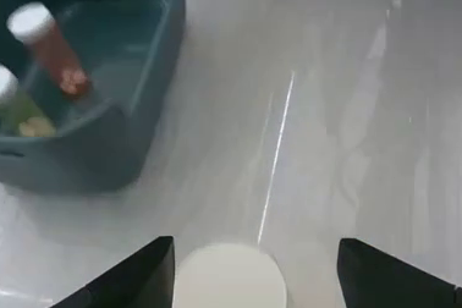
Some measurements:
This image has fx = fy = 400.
To back the gripper away from the bottle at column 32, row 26 along the image's horizontal axis, should it move left or right?
Answer:
Right.
If the gripper travels 0.04 meters the way it's pointing, do its fingertips pass the point level with the round white cap at column 231, row 286?
Answer:
Yes.
Image question: is the bottle up or down from the round white cap at column 231, row 286?
Answer:
Up.
In the wrist camera image, does the round white cap at column 231, row 286 need to be moved right or left to be at the bottle?
Answer:
Left.
Seen from the camera, does the round white cap at column 231, row 286 have to move closer or farther to get over to the bottle?
Answer:
Farther.
